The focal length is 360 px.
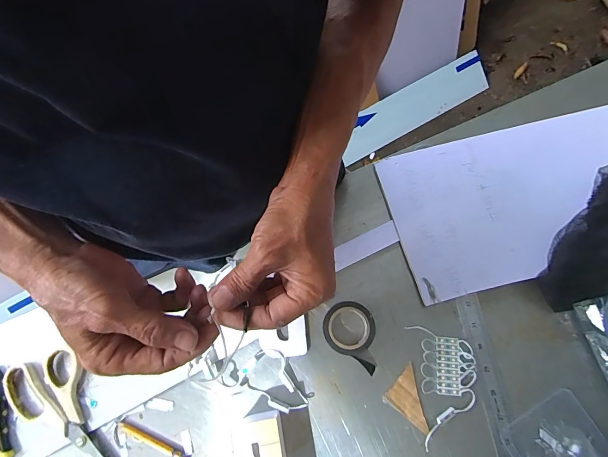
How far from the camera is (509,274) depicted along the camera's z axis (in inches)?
17.18

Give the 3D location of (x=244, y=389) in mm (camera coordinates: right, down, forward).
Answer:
(-70, 188, 420)

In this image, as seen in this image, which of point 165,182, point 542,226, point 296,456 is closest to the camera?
point 165,182

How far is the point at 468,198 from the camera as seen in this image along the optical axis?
1.548ft

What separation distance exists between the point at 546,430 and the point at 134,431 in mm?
461

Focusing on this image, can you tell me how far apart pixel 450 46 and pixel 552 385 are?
50.04 inches

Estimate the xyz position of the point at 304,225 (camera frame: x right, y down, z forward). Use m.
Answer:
(0.000, -0.002, 0.256)

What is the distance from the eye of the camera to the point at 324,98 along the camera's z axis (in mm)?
291

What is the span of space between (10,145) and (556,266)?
21.28 inches

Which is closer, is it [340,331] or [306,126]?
[306,126]

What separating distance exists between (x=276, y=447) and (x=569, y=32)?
6.110ft

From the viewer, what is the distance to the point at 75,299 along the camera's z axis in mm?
244

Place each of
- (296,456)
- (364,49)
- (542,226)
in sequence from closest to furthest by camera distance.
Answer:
(364,49), (296,456), (542,226)

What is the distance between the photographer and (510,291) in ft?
1.445

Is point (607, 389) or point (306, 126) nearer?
point (306, 126)

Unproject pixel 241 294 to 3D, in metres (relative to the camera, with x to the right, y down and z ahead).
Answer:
(-0.047, 0.050, 0.273)

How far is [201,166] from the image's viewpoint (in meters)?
0.265

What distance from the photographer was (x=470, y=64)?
1398 millimetres

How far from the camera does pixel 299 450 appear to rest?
0.401 meters

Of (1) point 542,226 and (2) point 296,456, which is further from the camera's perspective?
(1) point 542,226

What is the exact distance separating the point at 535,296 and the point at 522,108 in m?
0.277

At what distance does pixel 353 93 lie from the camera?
287 mm

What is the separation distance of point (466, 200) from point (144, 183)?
15.42 inches
